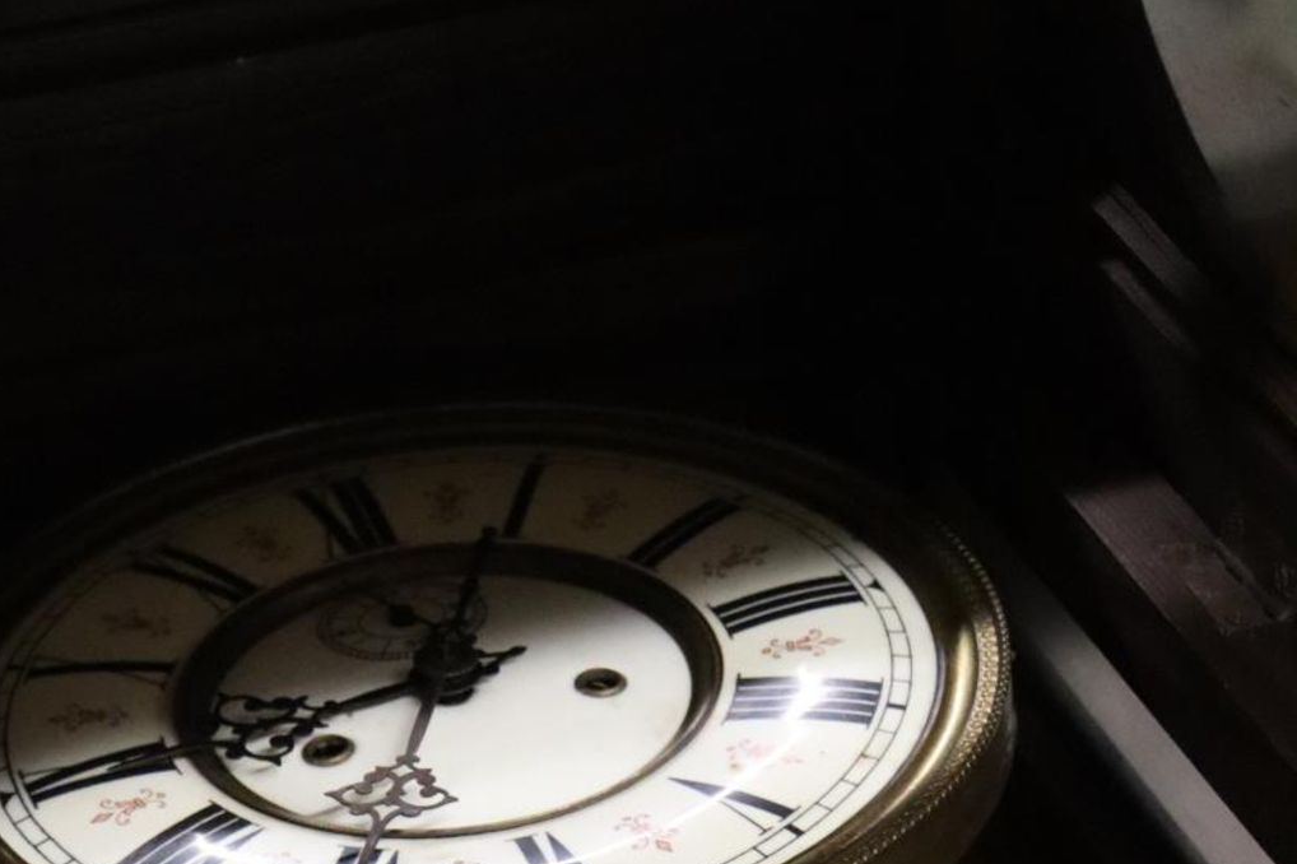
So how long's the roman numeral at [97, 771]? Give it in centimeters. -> 2.7 centimeters.
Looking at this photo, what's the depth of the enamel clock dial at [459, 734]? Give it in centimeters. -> 80.2 centimeters.
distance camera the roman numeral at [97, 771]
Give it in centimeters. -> 79.6 centimeters.
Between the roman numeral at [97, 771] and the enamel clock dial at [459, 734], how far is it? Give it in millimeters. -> 65 millimeters.
